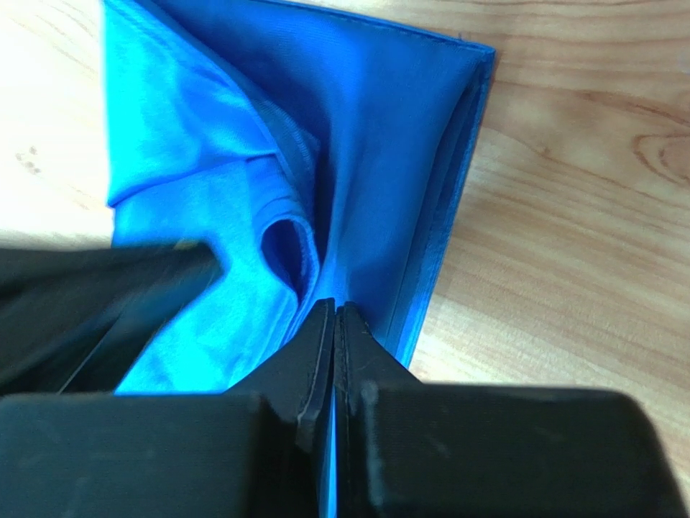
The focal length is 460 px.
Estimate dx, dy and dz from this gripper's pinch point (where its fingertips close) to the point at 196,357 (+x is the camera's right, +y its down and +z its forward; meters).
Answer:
(-0.060, 0.026, 0.050)

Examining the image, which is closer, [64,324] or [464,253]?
[64,324]

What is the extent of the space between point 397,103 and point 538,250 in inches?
2.25

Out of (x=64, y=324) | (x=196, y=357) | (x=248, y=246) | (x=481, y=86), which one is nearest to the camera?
(x=64, y=324)

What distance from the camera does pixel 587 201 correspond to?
0.394 ft

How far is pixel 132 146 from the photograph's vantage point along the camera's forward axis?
0.185m

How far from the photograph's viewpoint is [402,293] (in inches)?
5.87

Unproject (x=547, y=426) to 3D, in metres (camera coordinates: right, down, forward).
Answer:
(0.014, 0.012, 0.033)

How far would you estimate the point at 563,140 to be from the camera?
11.7cm

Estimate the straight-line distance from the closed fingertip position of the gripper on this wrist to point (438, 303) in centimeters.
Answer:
3.6

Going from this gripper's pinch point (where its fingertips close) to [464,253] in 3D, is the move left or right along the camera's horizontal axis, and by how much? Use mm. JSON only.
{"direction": "right", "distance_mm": 41}

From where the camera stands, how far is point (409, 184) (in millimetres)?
135

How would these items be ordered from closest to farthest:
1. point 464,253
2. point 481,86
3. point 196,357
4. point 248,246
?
point 481,86 → point 464,253 → point 248,246 → point 196,357

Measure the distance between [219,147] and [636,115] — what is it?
0.126m

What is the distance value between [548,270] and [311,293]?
7.3cm

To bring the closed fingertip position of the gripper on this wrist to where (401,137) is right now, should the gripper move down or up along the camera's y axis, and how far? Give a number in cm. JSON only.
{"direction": "up", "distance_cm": 5.1}

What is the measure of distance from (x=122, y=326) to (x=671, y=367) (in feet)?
0.475

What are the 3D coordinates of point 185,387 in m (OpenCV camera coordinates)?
(-0.073, 0.059, 0.211)

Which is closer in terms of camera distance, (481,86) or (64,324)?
(64,324)

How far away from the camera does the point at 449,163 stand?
13.3 centimetres

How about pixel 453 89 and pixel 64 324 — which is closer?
pixel 64 324

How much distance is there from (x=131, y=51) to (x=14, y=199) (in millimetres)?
168

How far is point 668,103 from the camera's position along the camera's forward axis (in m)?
0.104

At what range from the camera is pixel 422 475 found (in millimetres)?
31

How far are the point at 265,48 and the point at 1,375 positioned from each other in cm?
11.4

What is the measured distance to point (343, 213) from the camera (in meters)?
0.143

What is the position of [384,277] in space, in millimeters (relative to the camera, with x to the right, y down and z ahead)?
(12, 6, 144)
